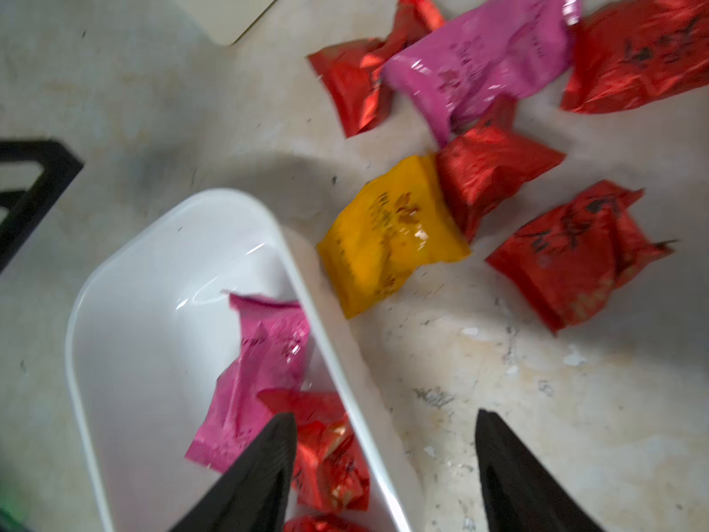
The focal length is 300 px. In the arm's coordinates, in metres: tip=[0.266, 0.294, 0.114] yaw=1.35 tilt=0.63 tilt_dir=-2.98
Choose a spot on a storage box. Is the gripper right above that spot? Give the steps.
Storage box: at (131, 322)
Where the gripper would land: (410, 365)
Gap right in the picture: about -0.191 m
Gap up in the picture: about 0.023 m
Picture right, in the arm's axes = (cos(yaw), sin(yaw)) = (cos(1.35), sin(1.35)) = (0.219, 0.976)
Picture up, in the arm's axes = (-sin(yaw), cos(yaw)) = (-0.976, 0.219)
Move = gap right * picture right + gap up * picture up = -0.191 * (0.219, 0.976) + 0.023 * (-0.976, 0.219) = (-0.064, -0.181) m
New position = tip + move = (0.266, 0.294) + (-0.064, -0.181) = (0.202, 0.113) m
Length of the move = sqrt((-0.064)^2 + (-0.181)^2) = 0.192 m
Lined up (within 0.02 m)? 0.192 >= 0.02, so no
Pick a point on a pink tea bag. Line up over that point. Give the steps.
Pink tea bag: at (259, 364)
Where the gripper would land: (410, 365)
Gap right in the picture: about -0.085 m
Gap up in the picture: about 0.003 m
Picture right, in the arm's axes = (cos(yaw), sin(yaw)) = (cos(1.35), sin(1.35)) = (0.219, 0.976)
Picture up, in the arm's axes = (-sin(yaw), cos(yaw)) = (-0.976, 0.219)
Move = gap right * picture right + gap up * picture up = -0.085 * (0.219, 0.976) + 0.003 * (-0.976, 0.219) = (-0.022, -0.082) m
New position = tip + move = (0.266, 0.294) + (-0.022, -0.082) = (0.244, 0.212) m
Length of the move = sqrt((-0.022)^2 + (-0.082)^2) = 0.085 m
Lined up to begin with (within 0.02 m)? 0.085 >= 0.02, so no
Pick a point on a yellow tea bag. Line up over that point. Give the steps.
Yellow tea bag: at (383, 240)
Where the gripper would land: (410, 365)
Gap right in the picture: about -0.008 m
Gap up in the picture: about 0.069 m
Picture right, in the arm's axes = (cos(yaw), sin(yaw)) = (cos(1.35), sin(1.35)) = (0.219, 0.976)
Picture up, in the arm's axes = (-sin(yaw), cos(yaw)) = (-0.976, 0.219)
Move = gap right * picture right + gap up * picture up = -0.008 * (0.219, 0.976) + 0.069 * (-0.976, 0.219) = (-0.069, 0.007) m
New position = tip + move = (0.266, 0.294) + (-0.069, 0.007) = (0.197, 0.301) m
Length of the move = sqrt((-0.069)^2 + 0.007^2) = 0.069 m
Lined up to begin with (within 0.02 m)? 0.069 >= 0.02, so no
